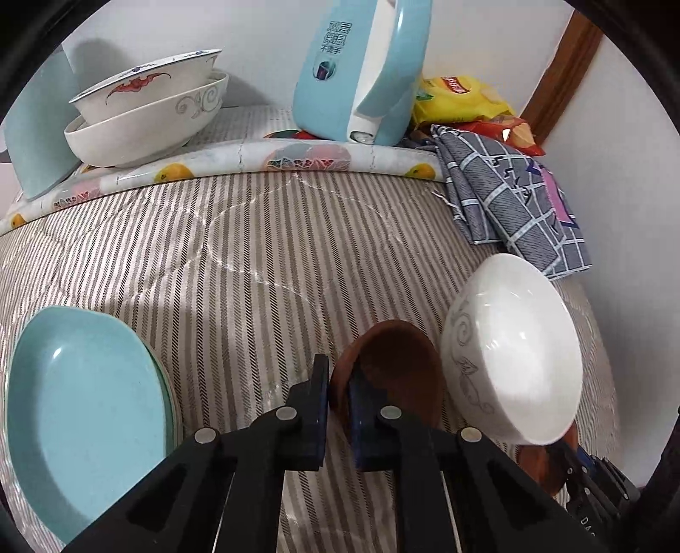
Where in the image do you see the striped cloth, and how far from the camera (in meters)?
(238, 238), 0.177 meters

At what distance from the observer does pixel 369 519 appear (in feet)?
0.351

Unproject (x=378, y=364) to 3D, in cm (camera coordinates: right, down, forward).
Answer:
(2.2, 3.6, 13.4)

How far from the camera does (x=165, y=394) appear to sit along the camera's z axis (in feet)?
0.269

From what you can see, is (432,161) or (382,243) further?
(432,161)

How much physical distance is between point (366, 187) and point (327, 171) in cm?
4.1

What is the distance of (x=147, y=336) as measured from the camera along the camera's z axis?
129 mm

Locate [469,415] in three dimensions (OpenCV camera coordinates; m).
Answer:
(0.071, 0.064, 0.116)

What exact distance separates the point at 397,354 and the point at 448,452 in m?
0.071

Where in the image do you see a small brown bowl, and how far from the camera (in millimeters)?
[395,365], 132 millimeters

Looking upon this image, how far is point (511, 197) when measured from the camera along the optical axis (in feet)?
0.620

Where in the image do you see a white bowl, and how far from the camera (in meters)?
(510,353), 0.159 meters

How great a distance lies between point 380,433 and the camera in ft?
0.228

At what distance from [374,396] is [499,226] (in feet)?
0.685

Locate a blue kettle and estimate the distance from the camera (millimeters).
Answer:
[357, 72], 179 millimeters

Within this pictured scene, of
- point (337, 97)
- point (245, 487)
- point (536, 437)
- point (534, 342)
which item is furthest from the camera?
point (337, 97)

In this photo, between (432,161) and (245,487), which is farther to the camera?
(432,161)

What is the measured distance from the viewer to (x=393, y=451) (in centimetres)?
6.3

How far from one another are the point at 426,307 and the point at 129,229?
24.4cm

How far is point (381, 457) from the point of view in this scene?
0.062m

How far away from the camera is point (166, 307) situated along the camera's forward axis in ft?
0.463
